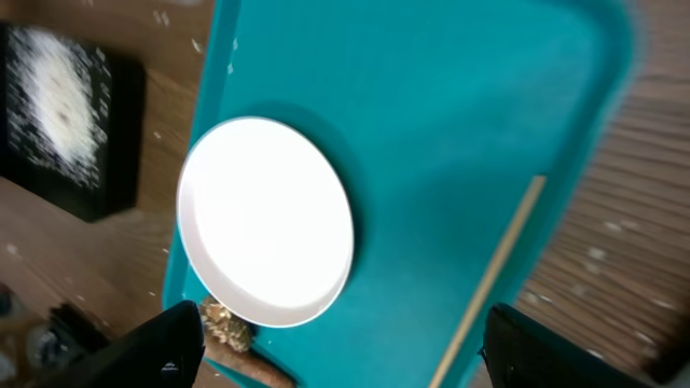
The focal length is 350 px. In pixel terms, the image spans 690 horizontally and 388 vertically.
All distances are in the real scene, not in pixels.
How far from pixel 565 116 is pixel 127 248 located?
472 mm

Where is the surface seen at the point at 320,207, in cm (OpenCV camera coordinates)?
(-1.9, 1.3, 30.6)

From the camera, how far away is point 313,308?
312mm

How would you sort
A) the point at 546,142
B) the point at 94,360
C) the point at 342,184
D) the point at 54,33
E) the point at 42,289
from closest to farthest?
the point at 94,360 < the point at 546,142 < the point at 342,184 < the point at 54,33 < the point at 42,289

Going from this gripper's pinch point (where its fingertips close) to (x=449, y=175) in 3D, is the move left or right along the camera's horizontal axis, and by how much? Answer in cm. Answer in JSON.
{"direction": "right", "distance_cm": 8.1}

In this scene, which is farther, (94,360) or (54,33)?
(54,33)

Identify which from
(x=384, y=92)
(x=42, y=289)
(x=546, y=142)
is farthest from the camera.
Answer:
(x=42, y=289)

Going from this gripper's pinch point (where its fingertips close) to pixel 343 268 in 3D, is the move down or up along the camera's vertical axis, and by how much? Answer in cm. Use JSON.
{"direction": "down", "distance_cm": 3.0}

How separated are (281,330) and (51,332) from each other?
385mm

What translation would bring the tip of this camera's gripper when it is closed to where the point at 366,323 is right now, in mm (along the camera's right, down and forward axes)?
(21, 81, 213)

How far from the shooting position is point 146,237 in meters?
0.412

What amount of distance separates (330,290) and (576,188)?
203 millimetres

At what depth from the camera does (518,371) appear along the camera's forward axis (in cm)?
7.9

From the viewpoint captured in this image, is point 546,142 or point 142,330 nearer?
point 142,330

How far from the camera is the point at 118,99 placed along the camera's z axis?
374 mm

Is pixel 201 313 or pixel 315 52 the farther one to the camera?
pixel 201 313

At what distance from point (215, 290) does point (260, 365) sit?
88mm

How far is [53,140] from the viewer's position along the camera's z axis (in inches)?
16.90

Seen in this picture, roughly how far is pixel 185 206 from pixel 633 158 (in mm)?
373

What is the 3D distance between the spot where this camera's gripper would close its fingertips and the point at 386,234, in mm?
198

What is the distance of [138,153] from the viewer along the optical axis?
0.396m

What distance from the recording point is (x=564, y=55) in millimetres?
223

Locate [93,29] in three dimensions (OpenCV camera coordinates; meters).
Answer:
(-0.287, -0.188, 0.399)

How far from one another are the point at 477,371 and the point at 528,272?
9.3 cm

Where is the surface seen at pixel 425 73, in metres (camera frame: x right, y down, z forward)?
(0.062, -0.088, 0.259)

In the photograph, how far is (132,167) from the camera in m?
0.397

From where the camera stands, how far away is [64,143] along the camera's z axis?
42.0 centimetres
